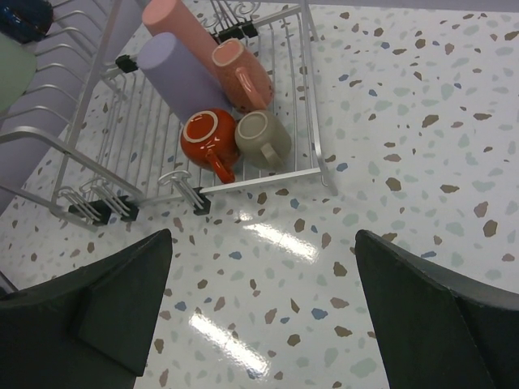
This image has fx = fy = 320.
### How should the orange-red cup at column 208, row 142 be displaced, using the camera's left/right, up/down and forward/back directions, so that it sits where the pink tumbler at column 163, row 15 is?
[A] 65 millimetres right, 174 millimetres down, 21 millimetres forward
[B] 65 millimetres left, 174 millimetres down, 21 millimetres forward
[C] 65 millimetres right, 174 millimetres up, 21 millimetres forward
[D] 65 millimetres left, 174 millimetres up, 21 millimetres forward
[D]

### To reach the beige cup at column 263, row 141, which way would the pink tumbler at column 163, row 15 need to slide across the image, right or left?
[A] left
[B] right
[B]

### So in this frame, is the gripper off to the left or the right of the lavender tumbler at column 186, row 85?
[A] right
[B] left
[A]

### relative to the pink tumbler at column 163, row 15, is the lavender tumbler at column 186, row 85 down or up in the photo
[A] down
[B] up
[A]

